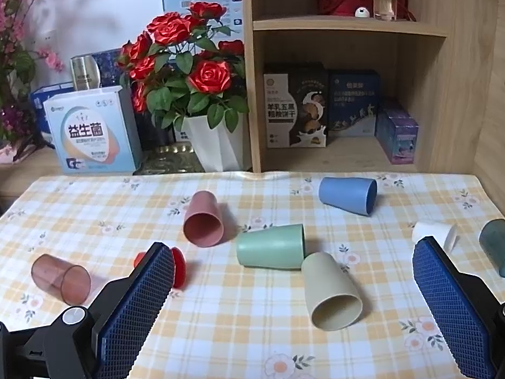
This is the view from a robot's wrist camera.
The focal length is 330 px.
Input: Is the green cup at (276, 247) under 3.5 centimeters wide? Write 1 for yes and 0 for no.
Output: 0
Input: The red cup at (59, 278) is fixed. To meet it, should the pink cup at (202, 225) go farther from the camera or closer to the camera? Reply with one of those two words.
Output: closer
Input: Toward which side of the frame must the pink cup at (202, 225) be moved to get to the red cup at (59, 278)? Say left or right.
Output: left
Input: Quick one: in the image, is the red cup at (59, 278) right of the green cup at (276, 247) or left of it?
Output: left
